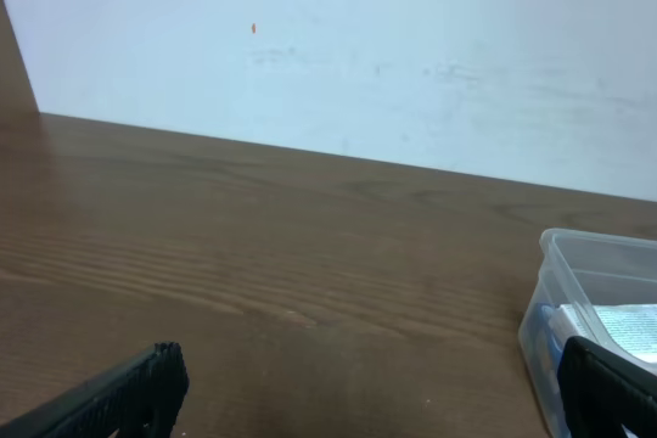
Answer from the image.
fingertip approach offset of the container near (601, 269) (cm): 19.5
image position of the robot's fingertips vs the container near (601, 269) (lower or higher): lower
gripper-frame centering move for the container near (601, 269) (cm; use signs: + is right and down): [19.2, 10.2]
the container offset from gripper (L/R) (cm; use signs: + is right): 19.2
